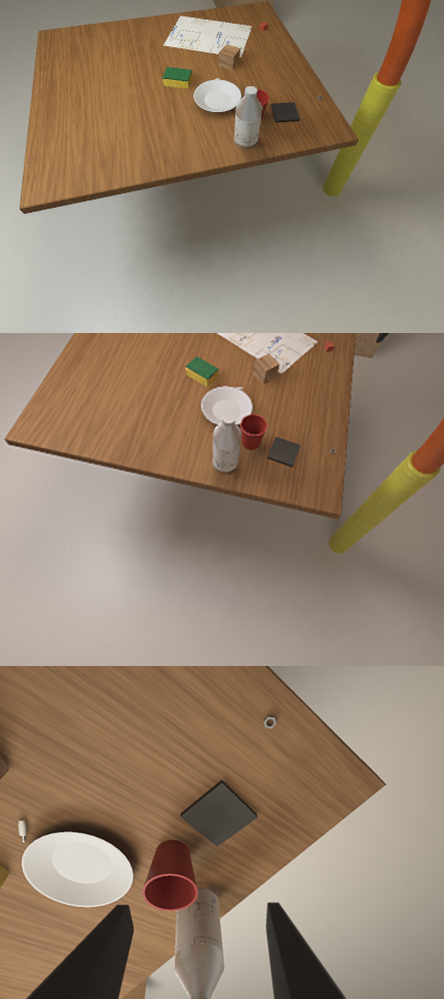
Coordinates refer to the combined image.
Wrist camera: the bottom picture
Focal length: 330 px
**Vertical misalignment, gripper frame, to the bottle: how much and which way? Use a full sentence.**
In end-effector coordinates, the vertical delta from the gripper's pointing axis to the bottle is 10.7 inches down.

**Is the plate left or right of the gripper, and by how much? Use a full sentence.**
Measured left/right from the fingertips, the plate sits 8.3 inches left.

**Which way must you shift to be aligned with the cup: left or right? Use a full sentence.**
The lateral correction needed for the cup is to the left.

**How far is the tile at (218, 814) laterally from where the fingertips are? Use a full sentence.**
The arm's lateral step to align the jaws with the tile at (218, 814) is 0.1 inches right.

